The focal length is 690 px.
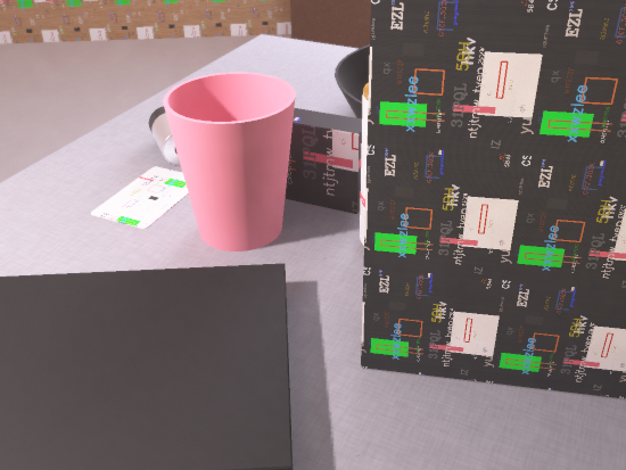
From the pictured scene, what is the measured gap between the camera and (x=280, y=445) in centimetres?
33.6

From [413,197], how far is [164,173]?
322 mm

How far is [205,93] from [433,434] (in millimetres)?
287

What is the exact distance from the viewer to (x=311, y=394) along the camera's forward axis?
39.0cm

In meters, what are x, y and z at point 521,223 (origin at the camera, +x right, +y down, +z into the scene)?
(0.100, -0.006, 0.333)

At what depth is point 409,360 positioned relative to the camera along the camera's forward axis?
395 mm

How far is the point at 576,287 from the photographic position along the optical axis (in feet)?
1.139

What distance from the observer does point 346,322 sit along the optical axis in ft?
1.438

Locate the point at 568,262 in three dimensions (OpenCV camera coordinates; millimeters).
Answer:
(125, 13, 340)

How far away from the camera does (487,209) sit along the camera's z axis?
332mm

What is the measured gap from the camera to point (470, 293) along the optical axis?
1.184 feet

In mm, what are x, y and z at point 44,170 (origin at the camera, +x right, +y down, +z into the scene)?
(-237, -57, 612)

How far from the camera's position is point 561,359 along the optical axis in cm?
37.4

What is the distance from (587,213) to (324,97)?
452 millimetres

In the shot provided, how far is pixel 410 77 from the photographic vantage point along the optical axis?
30.2 centimetres
